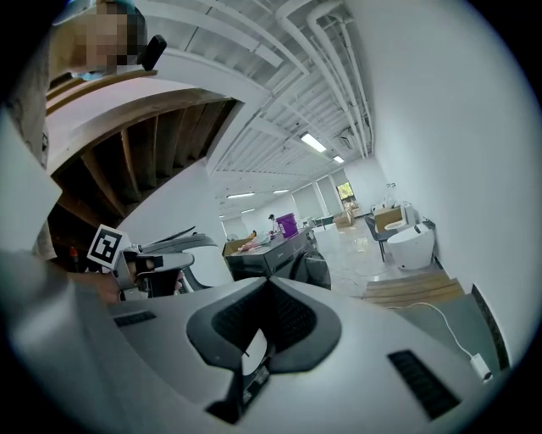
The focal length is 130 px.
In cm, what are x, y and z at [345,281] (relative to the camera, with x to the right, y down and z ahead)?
(114.7, 102.1, 170.3)

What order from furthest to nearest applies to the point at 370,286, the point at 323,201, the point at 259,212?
the point at 259,212
the point at 323,201
the point at 370,286

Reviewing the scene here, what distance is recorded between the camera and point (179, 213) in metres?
1.60

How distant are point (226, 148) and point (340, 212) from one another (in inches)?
171.47

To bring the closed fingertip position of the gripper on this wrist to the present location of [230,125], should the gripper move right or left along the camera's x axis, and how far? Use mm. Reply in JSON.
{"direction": "left", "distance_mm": 523}

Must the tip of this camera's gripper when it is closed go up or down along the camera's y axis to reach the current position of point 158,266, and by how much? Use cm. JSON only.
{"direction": "down", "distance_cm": 3.3}

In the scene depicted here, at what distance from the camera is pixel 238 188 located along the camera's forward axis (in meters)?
4.27

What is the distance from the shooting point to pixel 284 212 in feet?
17.63

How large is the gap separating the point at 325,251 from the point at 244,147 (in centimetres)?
323.0

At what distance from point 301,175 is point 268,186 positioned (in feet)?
4.76

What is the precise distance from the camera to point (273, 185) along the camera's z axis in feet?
15.98

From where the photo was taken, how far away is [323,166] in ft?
14.91

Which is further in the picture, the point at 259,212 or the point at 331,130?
the point at 259,212

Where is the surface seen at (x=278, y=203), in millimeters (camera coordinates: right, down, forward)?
(298, -558, 5404)

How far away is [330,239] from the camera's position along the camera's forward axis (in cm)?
313.6

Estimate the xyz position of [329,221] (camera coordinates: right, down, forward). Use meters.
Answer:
(2.306, 0.221, 4.853)

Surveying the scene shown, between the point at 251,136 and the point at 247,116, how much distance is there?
0.77m

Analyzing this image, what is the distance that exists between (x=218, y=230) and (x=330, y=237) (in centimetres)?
267.2

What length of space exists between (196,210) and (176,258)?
1.90 metres

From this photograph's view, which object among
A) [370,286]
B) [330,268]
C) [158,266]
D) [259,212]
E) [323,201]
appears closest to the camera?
[158,266]

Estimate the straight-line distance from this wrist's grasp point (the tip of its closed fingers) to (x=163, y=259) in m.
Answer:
0.20

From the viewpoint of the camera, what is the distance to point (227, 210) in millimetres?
4821

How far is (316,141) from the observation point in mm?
2314

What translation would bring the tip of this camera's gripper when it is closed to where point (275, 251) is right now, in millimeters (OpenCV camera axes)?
(33, 151, 619)

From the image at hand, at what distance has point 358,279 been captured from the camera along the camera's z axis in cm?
160.1

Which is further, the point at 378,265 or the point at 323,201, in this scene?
the point at 323,201
